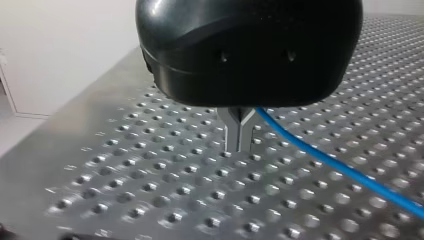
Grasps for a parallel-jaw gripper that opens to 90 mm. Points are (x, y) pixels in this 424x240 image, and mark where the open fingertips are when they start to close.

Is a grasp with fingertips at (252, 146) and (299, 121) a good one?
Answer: Yes

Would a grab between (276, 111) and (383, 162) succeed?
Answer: No

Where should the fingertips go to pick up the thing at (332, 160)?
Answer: [[253, 123], [365, 180]]

